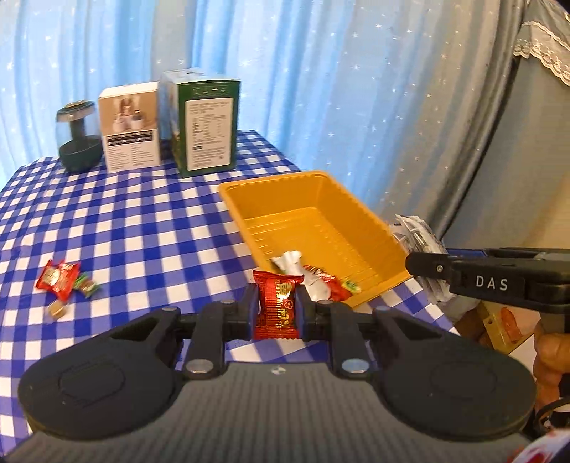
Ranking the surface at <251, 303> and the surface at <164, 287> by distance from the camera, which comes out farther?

The surface at <164, 287> is further away.

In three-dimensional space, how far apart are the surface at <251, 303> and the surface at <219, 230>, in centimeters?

Best guess: 33.1 cm.

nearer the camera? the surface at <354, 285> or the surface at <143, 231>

Going with the surface at <354, 285>.

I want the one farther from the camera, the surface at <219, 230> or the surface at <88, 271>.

The surface at <219, 230> is more distant.

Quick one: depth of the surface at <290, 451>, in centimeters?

Roughly 3.5 cm.

